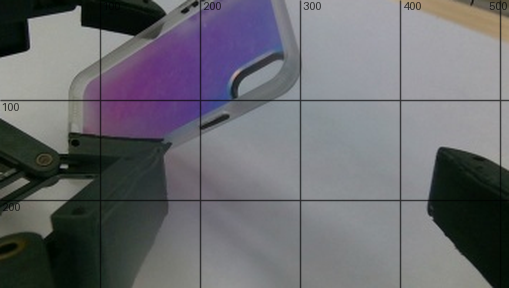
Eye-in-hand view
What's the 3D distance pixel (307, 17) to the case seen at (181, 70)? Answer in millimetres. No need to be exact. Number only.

252

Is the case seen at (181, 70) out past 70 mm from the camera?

Yes.

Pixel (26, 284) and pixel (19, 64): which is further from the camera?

pixel (19, 64)

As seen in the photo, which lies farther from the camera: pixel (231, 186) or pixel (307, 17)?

pixel (307, 17)

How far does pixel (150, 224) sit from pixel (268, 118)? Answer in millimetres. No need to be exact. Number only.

186

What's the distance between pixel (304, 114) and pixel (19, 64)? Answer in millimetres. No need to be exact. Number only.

295

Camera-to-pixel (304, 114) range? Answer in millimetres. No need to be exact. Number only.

261

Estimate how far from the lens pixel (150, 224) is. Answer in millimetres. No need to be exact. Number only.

82

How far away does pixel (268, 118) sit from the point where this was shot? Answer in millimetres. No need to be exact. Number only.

259

